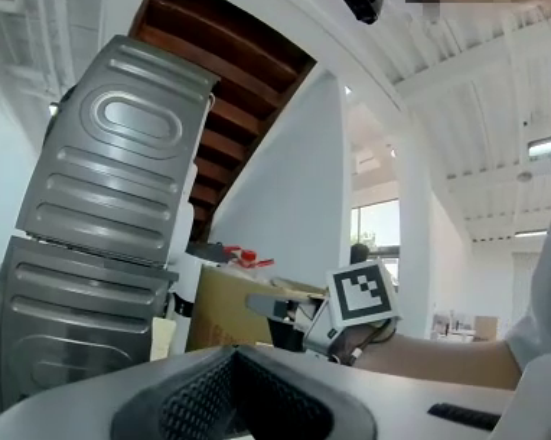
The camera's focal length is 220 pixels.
The camera sees the spot at pixel (247,111) at a depth of 177.4 centimetres.
Relative to the camera, the spot at pixel (106,286) sits at a depth of 48.5 centimetres.
Of the spot at pixel (208,329) and the spot at pixel (159,209), the one with the larger depth is the spot at pixel (208,329).
Looking through the camera, the spot at pixel (209,282) is about 84.6 centimetres away.
Along the optical axis, the spot at pixel (215,162) is offset behind the spot at pixel (244,114) by 27.0 centimetres.
Going straight from the spot at pixel (215,162) to the spot at pixel (209,282) covers 147.7 centimetres.
